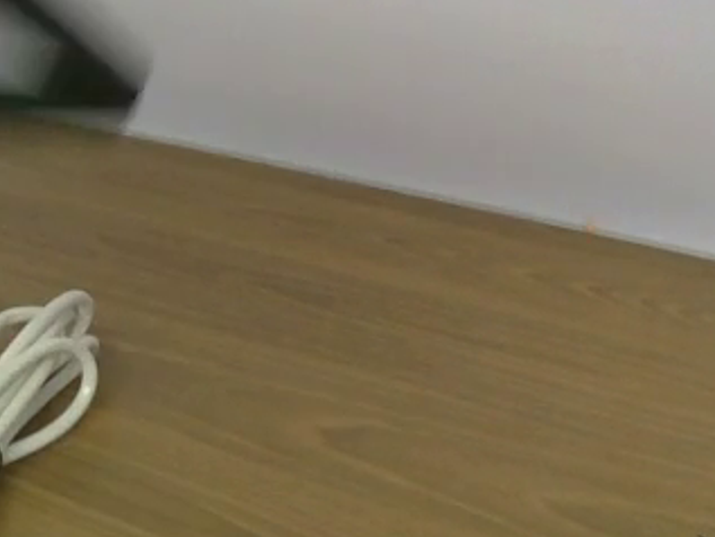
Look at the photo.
Relative to the point at (355, 445), the point at (544, 161) is further back by 17 centimetres.
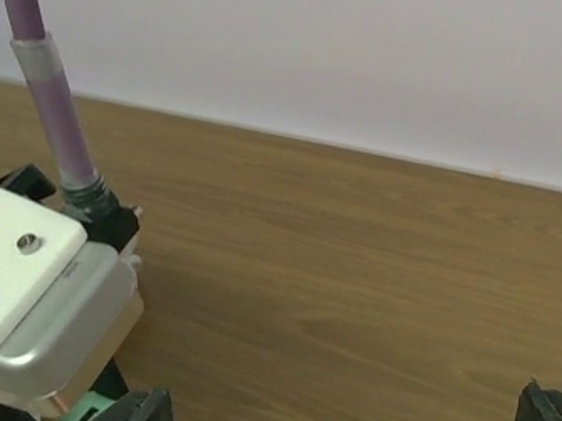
Relative to the point at (462, 348), the point at (363, 151) is further back by 21 centimetres.
